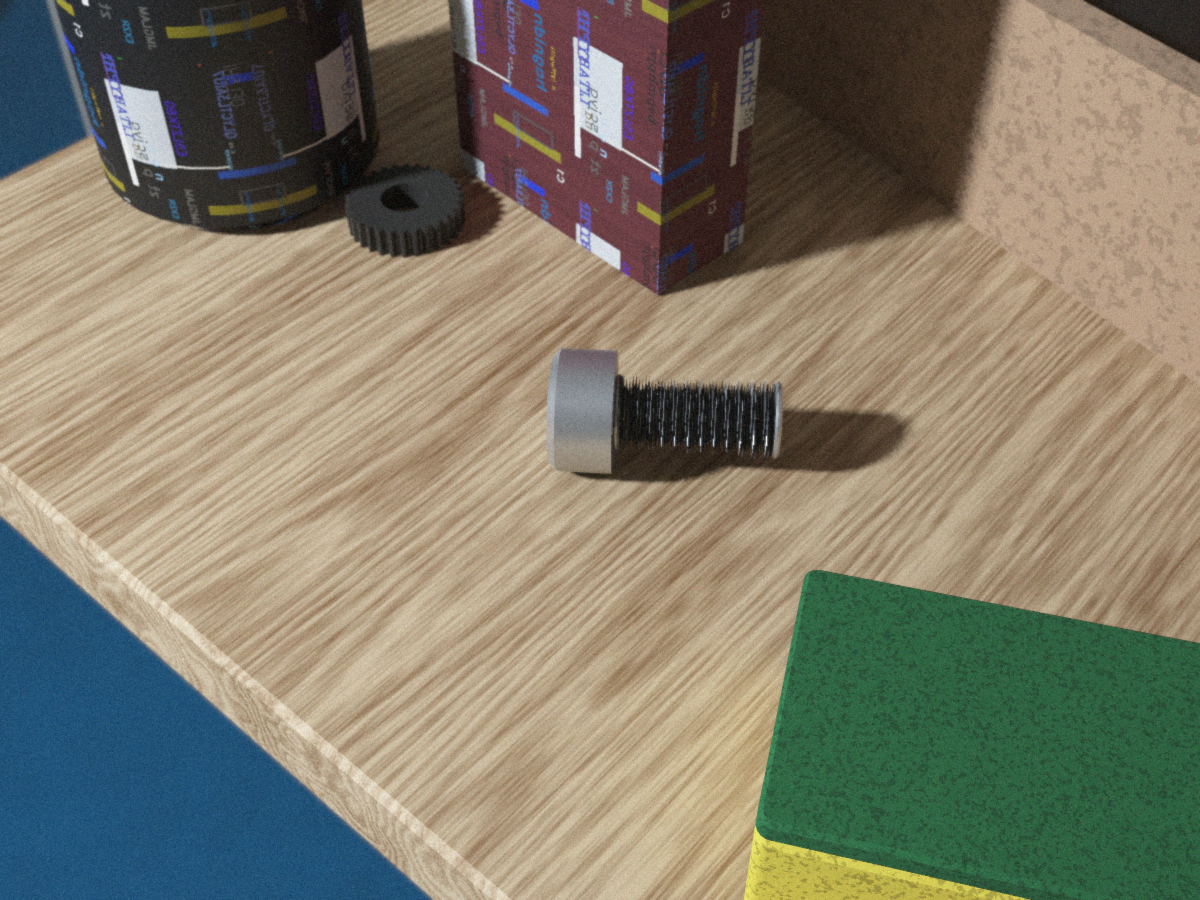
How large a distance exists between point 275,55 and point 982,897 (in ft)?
0.930

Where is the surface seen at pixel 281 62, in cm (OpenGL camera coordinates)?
(-8.9, 10.8, -39.7)

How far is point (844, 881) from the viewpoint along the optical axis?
0.854 feet

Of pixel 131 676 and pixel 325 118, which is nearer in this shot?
pixel 325 118

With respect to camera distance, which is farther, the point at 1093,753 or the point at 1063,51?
the point at 1063,51

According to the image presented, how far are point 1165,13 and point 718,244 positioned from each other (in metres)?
0.139

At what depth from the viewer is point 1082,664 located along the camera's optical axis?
278 millimetres

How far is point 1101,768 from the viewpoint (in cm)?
26.2

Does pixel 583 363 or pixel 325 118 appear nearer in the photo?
pixel 583 363

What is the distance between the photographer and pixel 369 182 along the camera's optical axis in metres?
0.438

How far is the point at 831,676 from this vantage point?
0.276 metres

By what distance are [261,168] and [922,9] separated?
0.650 feet

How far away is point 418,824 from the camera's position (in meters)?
0.296

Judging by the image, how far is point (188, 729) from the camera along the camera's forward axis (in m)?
1.382

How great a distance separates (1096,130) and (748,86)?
93mm

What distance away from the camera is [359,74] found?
1.405 ft

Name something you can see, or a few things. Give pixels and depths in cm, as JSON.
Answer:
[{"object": "gear", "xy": [405, 227], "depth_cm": 42.2}]

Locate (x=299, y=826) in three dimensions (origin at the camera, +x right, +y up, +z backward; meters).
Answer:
(-0.275, -0.345, -1.309)
